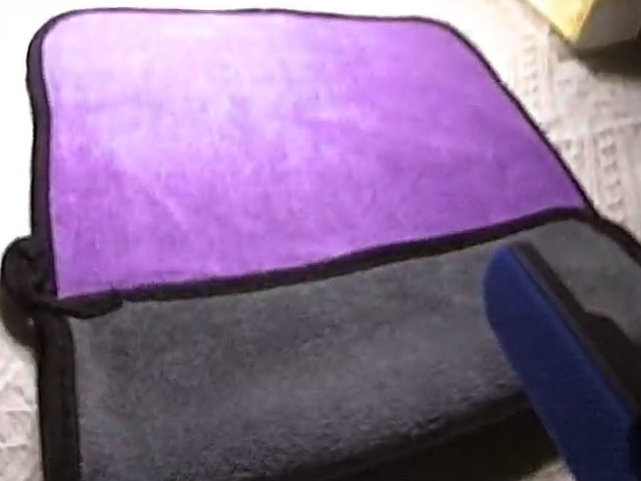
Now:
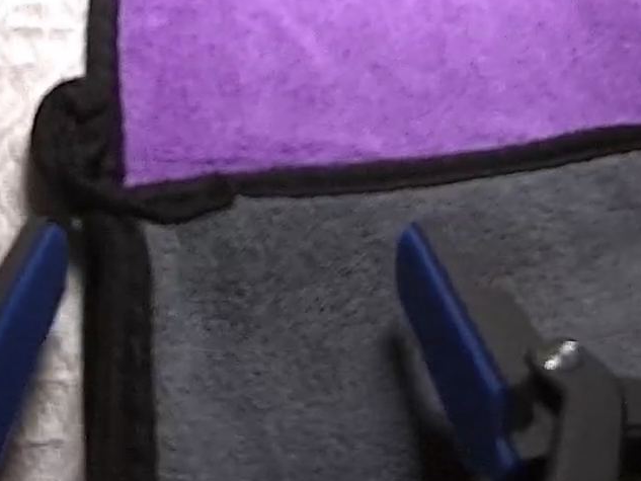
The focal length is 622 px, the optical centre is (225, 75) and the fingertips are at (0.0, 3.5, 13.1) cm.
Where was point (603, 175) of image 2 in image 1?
[383, 277]
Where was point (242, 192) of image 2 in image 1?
[127, 299]
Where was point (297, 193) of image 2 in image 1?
[161, 298]
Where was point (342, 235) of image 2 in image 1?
[190, 321]
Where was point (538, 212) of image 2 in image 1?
[328, 303]
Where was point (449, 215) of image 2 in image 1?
[262, 308]
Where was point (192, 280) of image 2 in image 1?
[98, 348]
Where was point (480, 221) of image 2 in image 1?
[284, 311]
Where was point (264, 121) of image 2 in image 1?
[143, 257]
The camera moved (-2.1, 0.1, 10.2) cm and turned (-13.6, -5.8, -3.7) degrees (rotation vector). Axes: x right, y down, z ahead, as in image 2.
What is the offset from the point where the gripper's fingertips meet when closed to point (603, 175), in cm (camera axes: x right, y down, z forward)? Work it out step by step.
Match in image 1: (383, 277)
Lens distortion: too large to triangulate
Depth by eye ≈ 16.2 cm
Right of the camera ≈ 11.5 cm
Down from the camera ≈ 3.1 cm
From the fingertips = (right, down, depth) - fingertips = (11.5, 3.1, 16.2) - (0.0, 3.5, 13.1) = (11.5, -0.4, 3.1) cm
Between the fingers? no
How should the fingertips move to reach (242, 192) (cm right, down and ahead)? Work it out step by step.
Match in image 1: (127, 299)
Lens distortion: too large to triangulate
Depth by eye ≈ 14.3 cm
Right of the camera = (x - centre x) · depth / focal length = (242 - 225) · 14.3 / 622 = 0.4 cm
Down from the camera = (y - centre y) · depth / focal length = (192 - 75) · 14.3 / 622 = 2.7 cm
From the fingertips = (right, down, depth) - fingertips = (0.4, 2.7, 14.3) - (0.0, 3.5, 13.1) = (0.4, -0.8, 1.2) cm
Between the fingers? maybe
